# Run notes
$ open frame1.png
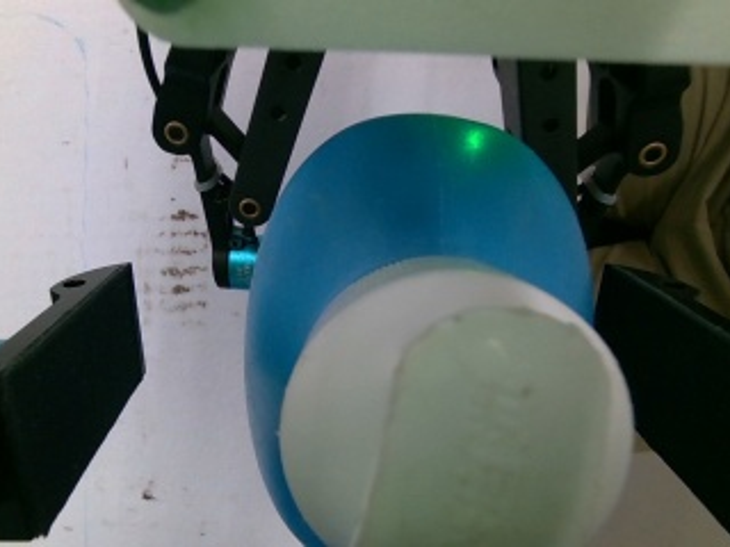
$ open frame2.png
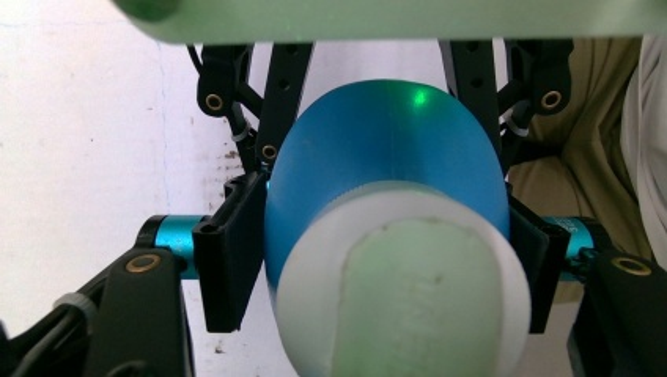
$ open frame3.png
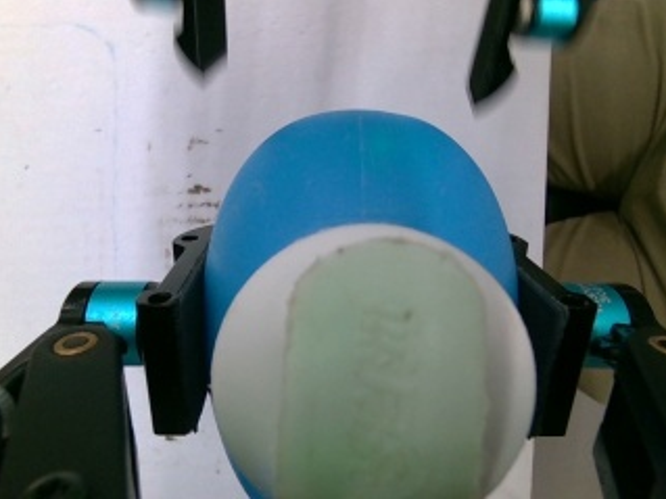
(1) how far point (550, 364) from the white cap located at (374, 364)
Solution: The distance is about 4.2 centimeters.
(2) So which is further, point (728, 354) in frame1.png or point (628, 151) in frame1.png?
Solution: Point (628, 151) in frame1.png is deeper.
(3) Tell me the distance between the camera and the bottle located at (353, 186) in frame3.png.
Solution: The depth is 7.8 centimeters.
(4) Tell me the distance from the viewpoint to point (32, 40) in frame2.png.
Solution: Maybe 29.9 centimeters.
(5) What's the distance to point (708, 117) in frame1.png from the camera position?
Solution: Roughly 42.2 centimeters from the viewpoint.
